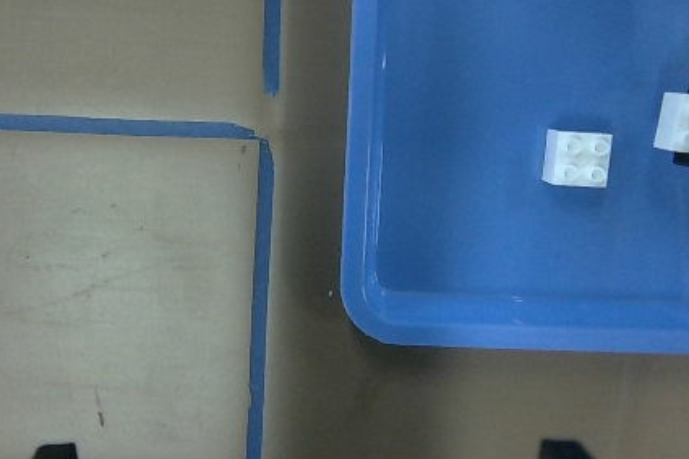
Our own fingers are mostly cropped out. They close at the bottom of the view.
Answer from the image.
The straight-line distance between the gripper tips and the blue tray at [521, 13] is 36.6 cm.
